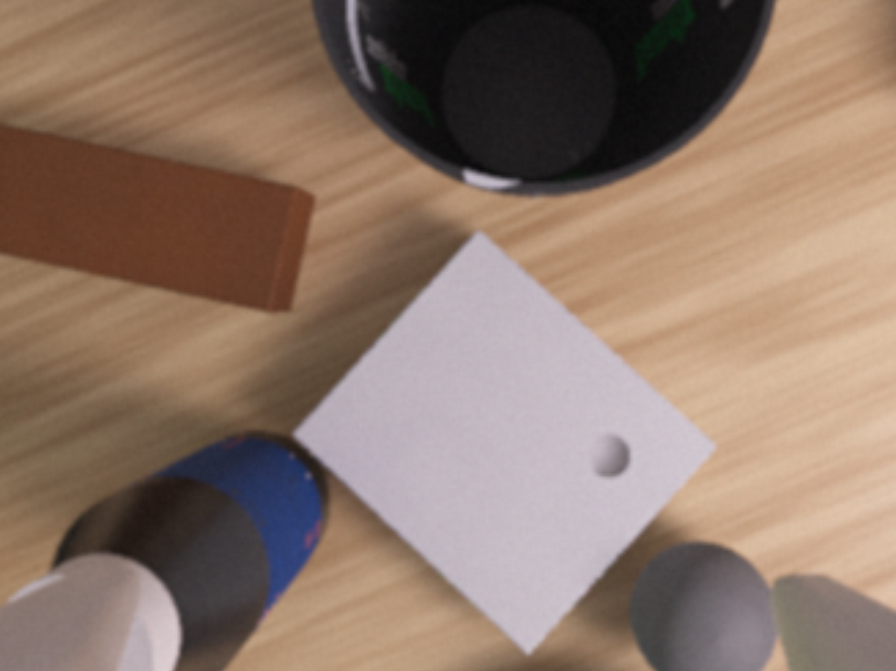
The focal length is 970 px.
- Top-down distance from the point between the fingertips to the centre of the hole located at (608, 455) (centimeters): 3.6
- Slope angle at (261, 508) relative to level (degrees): 90
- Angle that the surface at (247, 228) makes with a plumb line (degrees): 90
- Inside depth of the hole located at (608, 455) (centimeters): 0.4
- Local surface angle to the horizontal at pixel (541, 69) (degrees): 0
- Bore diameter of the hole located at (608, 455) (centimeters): 1.2
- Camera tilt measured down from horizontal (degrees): 86
